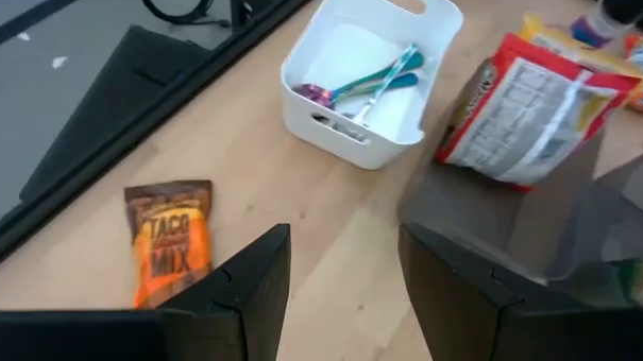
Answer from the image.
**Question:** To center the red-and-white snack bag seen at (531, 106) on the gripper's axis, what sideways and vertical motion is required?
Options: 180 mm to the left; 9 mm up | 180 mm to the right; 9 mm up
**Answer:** 180 mm to the right; 9 mm up

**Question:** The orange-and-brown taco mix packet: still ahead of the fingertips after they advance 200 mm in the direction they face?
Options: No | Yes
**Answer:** No

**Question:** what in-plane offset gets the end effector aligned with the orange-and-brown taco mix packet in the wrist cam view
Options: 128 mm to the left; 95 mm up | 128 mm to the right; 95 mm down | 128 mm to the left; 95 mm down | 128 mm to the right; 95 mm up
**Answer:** 128 mm to the left; 95 mm down

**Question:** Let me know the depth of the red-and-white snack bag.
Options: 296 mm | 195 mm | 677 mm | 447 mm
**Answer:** 296 mm

